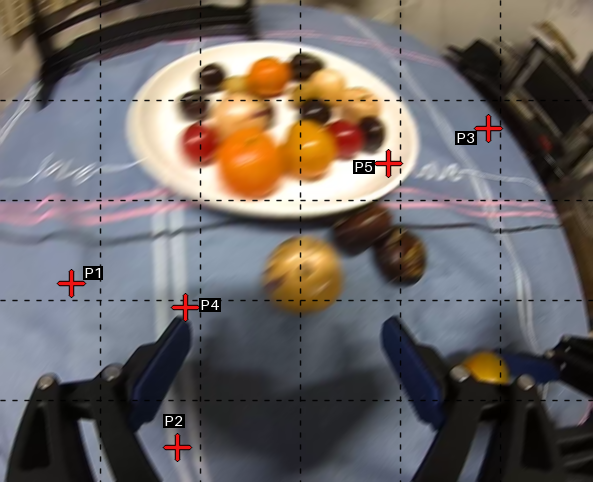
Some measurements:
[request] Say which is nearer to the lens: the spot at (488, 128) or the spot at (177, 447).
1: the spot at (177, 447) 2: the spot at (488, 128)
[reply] 1
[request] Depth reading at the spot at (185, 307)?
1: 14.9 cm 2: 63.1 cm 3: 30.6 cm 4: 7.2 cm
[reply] 1
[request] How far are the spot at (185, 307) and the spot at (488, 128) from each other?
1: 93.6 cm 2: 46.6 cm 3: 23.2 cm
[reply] 2
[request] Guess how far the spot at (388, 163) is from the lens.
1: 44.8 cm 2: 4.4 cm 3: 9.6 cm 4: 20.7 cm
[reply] 4
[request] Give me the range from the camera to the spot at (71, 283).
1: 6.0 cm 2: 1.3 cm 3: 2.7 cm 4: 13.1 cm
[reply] 4
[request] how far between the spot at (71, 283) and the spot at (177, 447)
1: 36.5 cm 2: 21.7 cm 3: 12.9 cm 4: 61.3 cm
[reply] 3
